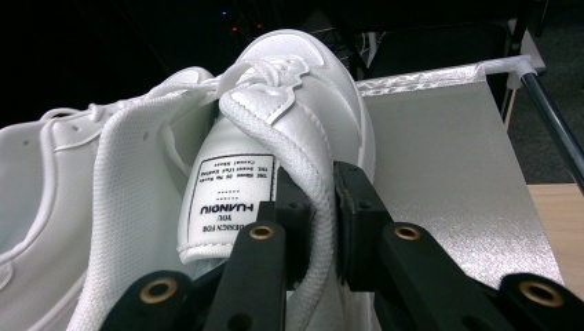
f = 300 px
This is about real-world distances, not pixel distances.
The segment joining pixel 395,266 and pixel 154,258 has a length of 7.7 centimeters.
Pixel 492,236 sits 15.8 centimeters from the camera.
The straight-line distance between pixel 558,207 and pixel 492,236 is 26.0 centimeters.
